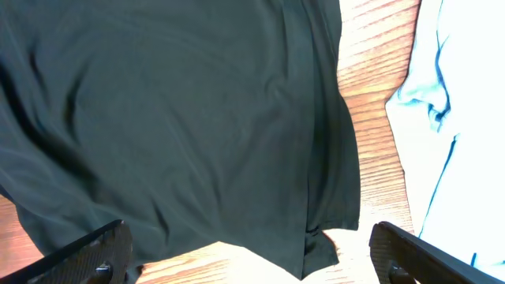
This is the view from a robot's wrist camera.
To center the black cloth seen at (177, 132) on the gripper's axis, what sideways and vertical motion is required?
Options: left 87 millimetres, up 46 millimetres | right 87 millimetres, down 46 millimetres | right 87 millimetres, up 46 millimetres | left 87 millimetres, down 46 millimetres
left 87 millimetres, down 46 millimetres
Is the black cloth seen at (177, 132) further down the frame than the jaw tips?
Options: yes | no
no
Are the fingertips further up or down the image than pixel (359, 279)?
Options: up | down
up
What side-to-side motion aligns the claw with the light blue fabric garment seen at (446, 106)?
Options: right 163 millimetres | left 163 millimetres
right 163 millimetres
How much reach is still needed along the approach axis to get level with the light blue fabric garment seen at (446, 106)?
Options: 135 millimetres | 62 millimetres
135 millimetres
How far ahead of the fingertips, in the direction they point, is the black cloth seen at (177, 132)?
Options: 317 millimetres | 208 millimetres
208 millimetres
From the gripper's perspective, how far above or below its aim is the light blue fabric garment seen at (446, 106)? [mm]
Up 10 millimetres
